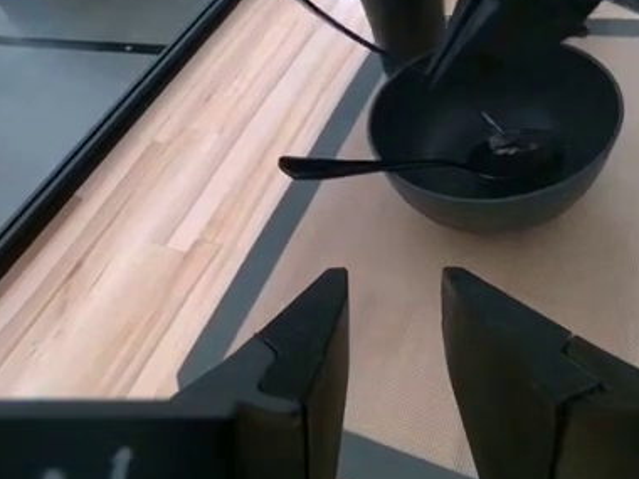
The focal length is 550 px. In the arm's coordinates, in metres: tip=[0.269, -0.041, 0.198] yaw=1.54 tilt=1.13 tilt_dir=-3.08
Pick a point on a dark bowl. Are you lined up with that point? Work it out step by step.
Dark bowl: at (552, 93)
Going straight down, the gripper lands: below the picture
Gap right in the picture ≈ 0.102 m
Gap up in the picture ≈ 0.249 m
Picture right, in the arm's axes = (cos(yaw), sin(yaw)) = (cos(1.54), sin(1.54)) = (0.031, 1.000)
Picture up, in the arm's axes = (-sin(yaw), cos(yaw)) = (-1.000, 0.031)
Move = gap right × picture right + gap up × picture up = 0.102 × (0.031, 1.000) + 0.249 × (-1.000, 0.031) = (-0.246, 0.110) m
Goal = tip + move = (0.269, -0.041) + (-0.246, 0.110) = (0.023, 0.069) m
Length of the move = √((-0.246)² + 0.110²) = 0.269 m
Lined up (within 0.02 m)? 0.269 ≥ 0.02, so no
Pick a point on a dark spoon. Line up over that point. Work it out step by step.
Dark spoon: at (510, 155)
Going straight down, the gripper lands: below the picture
Gap right in the picture ≈ 0.067 m
Gap up in the picture ≈ 0.208 m
Picture right, in the arm's axes = (cos(yaw), sin(yaw)) = (cos(1.54), sin(1.54)) = (0.031, 1.000)
Picture up, in the arm's axes = (-sin(yaw), cos(yaw)) = (-1.000, 0.031)
Move = gap right × picture right + gap up × picture up = 0.067 × (0.031, 1.000) + 0.208 × (-1.000, 0.031) = (-0.206, 0.073) m
Goal = tip + move = (0.269, -0.041) + (-0.206, 0.073) = (0.063, 0.032) m
Length of the move = √((-0.206)² + 0.073²) = 0.219 m
Lined up to begin with (within 0.02 m)? 0.219 ≥ 0.02, so no
